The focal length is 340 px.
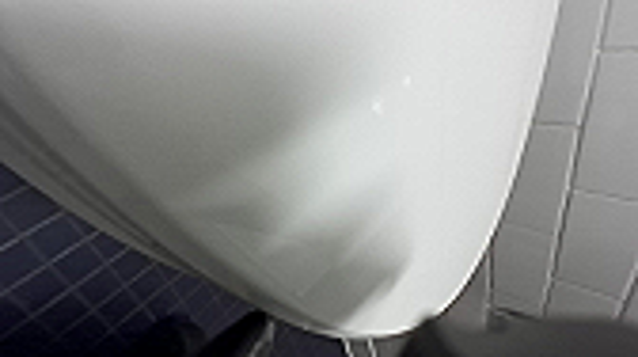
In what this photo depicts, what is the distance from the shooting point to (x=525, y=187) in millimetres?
431

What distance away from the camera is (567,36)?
32.4 cm

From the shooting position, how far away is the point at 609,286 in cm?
43.0

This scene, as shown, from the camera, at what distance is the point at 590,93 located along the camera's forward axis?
335 millimetres

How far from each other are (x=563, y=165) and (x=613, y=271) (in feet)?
0.51

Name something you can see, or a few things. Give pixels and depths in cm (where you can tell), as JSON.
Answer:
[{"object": "dark blue floor", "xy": [58, 275], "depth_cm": 47.1}, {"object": "toilet", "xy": [286, 142]}]

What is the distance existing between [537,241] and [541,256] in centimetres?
2.7

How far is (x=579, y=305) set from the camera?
474 millimetres

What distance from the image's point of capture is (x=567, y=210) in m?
0.41

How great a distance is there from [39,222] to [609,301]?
75.4cm

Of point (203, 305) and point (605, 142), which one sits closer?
point (605, 142)

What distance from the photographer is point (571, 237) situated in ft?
1.40

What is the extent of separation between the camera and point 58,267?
1.538ft

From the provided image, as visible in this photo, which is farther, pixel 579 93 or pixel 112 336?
pixel 112 336

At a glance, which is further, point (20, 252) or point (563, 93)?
point (20, 252)

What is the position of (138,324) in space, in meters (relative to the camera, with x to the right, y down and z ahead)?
(-0.296, 0.232, 0.571)

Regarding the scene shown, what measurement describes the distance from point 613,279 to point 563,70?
275 mm

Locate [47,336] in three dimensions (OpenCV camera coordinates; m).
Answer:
(-0.374, 0.209, 0.473)
